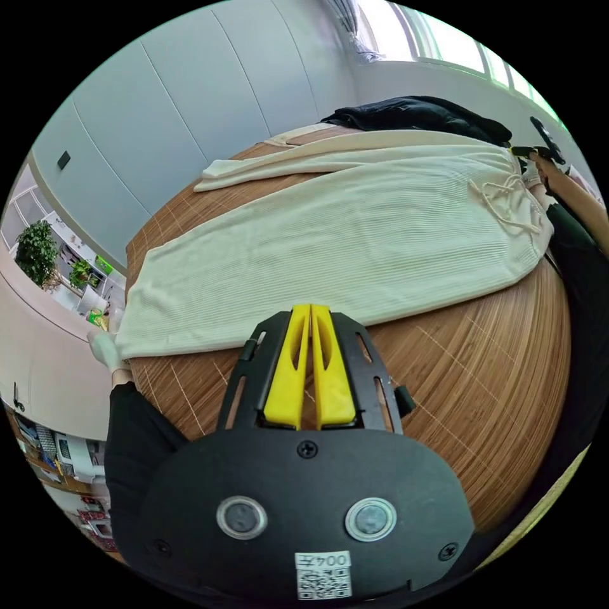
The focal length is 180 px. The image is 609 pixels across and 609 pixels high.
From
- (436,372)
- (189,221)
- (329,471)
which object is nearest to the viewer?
(329,471)

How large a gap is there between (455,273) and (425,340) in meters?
0.119

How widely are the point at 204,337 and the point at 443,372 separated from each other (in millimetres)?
348

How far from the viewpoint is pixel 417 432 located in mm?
161

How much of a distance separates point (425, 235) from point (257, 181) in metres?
0.533

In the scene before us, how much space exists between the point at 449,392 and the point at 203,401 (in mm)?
350

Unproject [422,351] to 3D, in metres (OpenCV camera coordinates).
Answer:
(0.147, 0.052, 0.200)

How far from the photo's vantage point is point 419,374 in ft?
0.622

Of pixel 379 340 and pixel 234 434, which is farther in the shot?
pixel 379 340

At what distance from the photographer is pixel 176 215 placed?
1.745ft

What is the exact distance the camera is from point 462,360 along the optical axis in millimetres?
181

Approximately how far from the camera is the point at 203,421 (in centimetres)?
21.5

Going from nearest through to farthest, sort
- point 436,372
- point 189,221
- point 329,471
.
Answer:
point 329,471
point 436,372
point 189,221

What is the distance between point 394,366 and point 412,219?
24.3 cm

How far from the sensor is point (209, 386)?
0.236 meters

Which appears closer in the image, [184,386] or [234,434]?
[234,434]

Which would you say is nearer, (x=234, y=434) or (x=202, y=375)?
(x=234, y=434)

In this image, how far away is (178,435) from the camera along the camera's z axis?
0.659 ft

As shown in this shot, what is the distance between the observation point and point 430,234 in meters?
0.240

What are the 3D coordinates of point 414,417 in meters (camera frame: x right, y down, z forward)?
(0.129, 0.130, 0.170)

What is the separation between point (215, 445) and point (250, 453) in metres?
0.013

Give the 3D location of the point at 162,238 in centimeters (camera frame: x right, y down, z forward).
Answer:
(-51.5, -25.6, 47.9)

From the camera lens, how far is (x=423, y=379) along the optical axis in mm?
187
